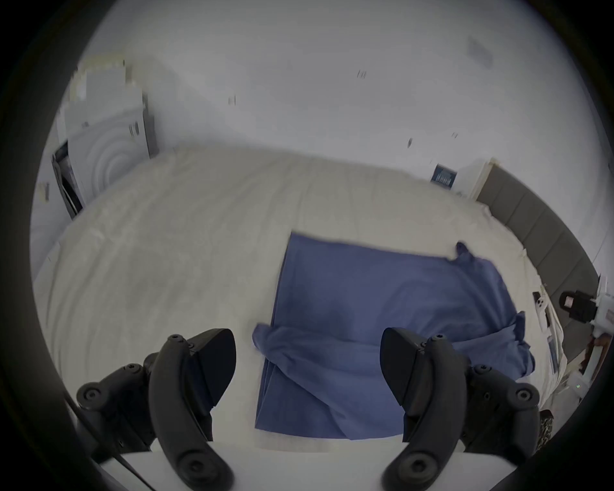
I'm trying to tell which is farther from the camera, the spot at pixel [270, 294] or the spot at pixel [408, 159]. the spot at pixel [408, 159]
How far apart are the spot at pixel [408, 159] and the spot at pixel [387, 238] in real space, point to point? about 752 millimetres
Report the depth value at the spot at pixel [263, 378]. about 182 millimetres
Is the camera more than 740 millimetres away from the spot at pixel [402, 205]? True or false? false
